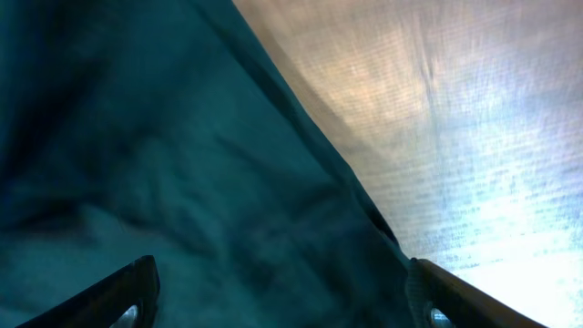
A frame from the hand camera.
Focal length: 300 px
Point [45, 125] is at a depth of 16.1 centimeters.
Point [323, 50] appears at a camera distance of 14.2 centimeters.
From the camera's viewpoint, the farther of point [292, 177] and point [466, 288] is point [292, 177].
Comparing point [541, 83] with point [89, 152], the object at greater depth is point [89, 152].
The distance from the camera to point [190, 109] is 15.4 centimeters.
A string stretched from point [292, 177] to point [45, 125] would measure 14.0 centimeters.
